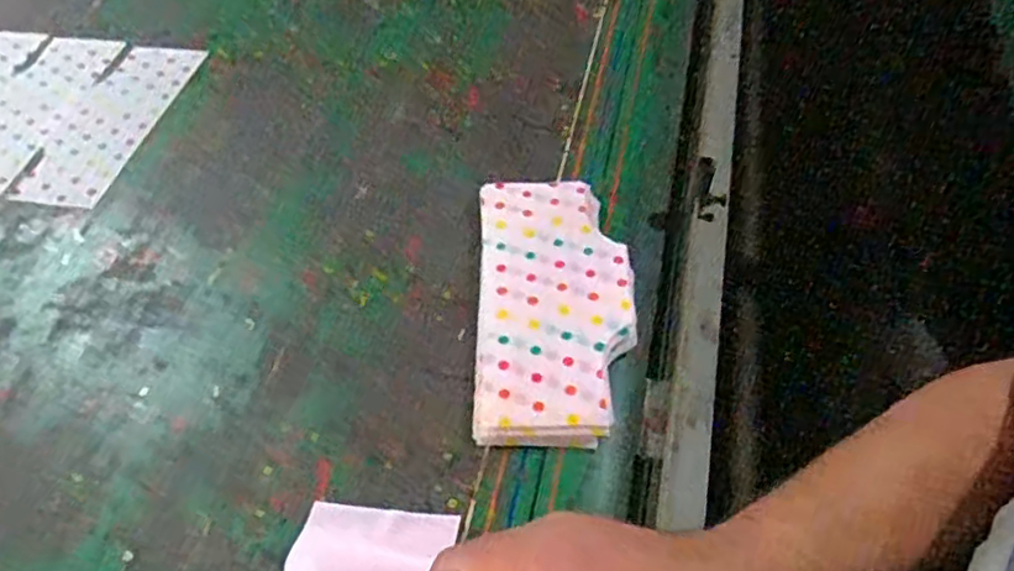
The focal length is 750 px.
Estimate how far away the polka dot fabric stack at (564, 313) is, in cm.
69.9
